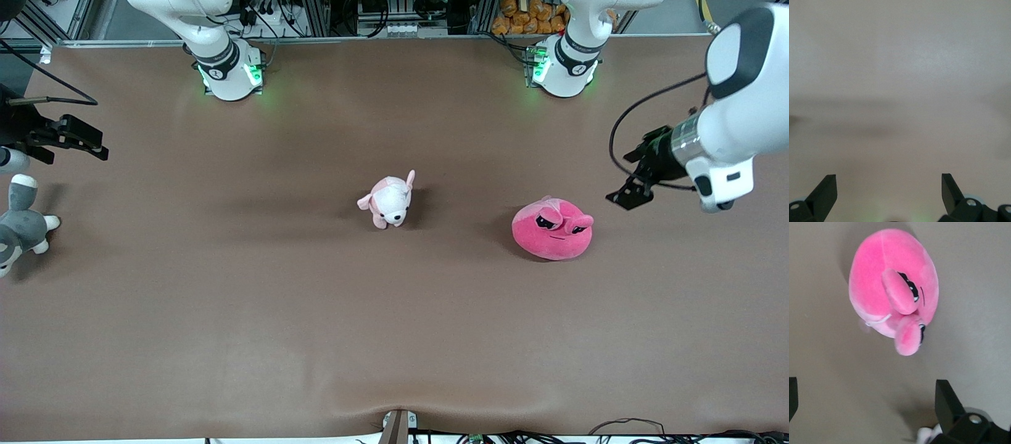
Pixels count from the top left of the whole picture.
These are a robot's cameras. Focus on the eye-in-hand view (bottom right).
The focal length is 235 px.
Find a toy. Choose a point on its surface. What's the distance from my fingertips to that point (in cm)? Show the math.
Where the fingertips would meet: pixel (866, 393), depth ≈ 16.4 cm
Toy: pixel (892, 293), depth ≈ 27.6 cm
Forward = object depth - fingertip depth = 27.6 - 16.4 = 11.2 cm
Right of the fingertips ≈ 2.3 cm
Down from the fingertips ≈ -7.6 cm
Straight-line distance = √(forward² + right² + down²) = √(11.2² + 2.3² + (-7.6)²) = 13.7 cm
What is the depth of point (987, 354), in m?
0.493
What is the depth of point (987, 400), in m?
0.532
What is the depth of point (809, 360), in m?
0.553
